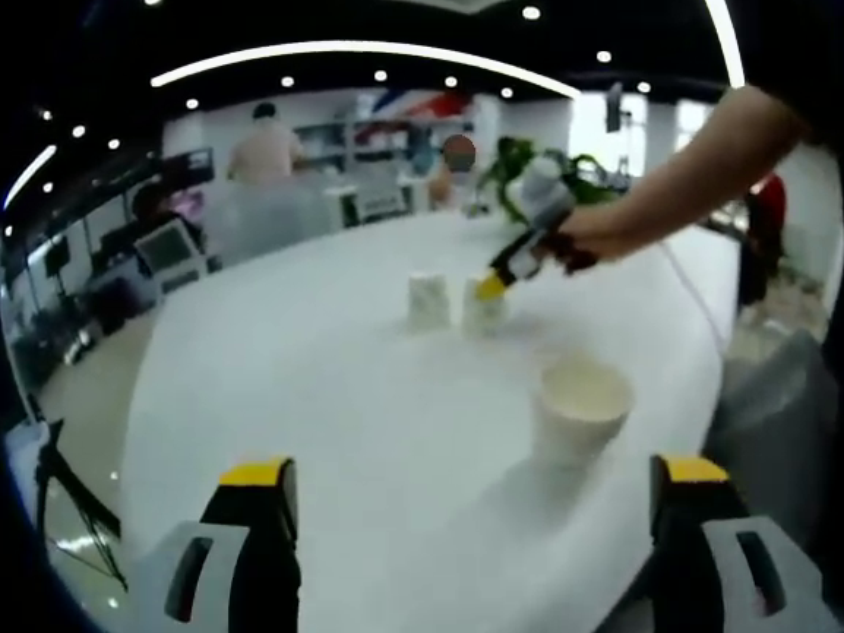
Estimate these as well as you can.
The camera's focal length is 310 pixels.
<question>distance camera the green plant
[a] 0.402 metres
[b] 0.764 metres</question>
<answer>[b]</answer>
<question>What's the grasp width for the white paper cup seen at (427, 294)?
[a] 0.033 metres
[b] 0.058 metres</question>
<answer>[b]</answer>
